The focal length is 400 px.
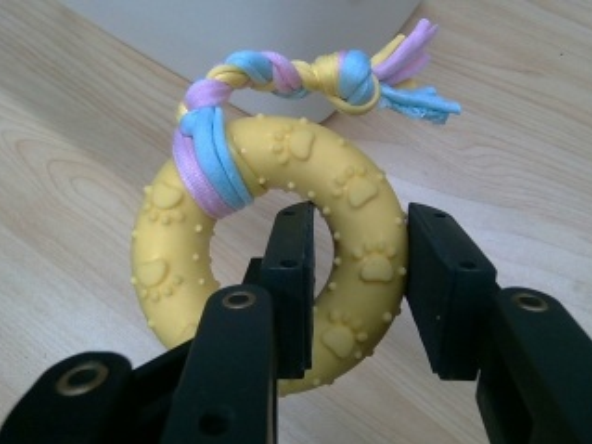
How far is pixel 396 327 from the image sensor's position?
0.700 feet

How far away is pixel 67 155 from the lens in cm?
27.3

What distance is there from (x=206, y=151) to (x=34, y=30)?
307 mm

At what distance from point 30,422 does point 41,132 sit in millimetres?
279

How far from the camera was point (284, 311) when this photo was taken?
7.6 centimetres

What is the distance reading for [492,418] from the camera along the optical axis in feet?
0.222

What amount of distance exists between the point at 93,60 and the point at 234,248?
0.589 ft

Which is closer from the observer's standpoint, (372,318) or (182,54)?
(372,318)

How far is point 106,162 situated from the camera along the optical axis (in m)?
0.268

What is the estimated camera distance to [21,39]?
31.2cm

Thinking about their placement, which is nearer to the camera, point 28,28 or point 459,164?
point 459,164

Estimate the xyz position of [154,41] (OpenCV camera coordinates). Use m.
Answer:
(-0.099, -0.128, 0.294)

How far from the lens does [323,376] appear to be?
93 mm

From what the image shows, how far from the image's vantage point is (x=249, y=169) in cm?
9.7

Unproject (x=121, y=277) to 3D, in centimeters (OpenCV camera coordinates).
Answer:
(-10.0, 3.2, 24.0)

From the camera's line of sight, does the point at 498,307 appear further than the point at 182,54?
No

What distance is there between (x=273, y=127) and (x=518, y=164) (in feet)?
0.653
